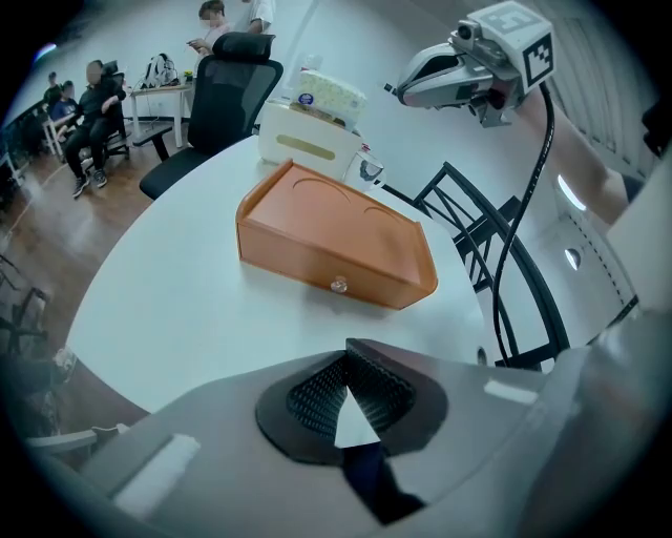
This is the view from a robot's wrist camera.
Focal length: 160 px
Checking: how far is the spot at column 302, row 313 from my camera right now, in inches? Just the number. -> 7.2
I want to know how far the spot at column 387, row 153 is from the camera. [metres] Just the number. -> 1.974
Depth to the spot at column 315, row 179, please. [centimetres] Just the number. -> 21.8
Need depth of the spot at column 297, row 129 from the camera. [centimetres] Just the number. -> 23.8
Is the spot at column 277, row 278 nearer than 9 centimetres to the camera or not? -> No
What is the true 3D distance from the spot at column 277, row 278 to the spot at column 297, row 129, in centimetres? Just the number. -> 27.6
